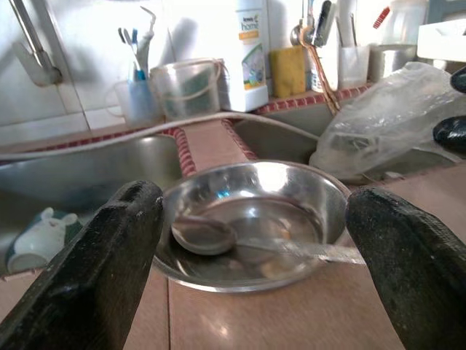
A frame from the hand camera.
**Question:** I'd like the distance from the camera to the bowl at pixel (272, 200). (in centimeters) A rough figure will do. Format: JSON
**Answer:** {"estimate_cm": 26}

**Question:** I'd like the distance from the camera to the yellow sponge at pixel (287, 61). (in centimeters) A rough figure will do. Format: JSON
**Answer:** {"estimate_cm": 58}

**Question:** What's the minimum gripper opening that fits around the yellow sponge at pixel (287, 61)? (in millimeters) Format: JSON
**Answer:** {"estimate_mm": 68}

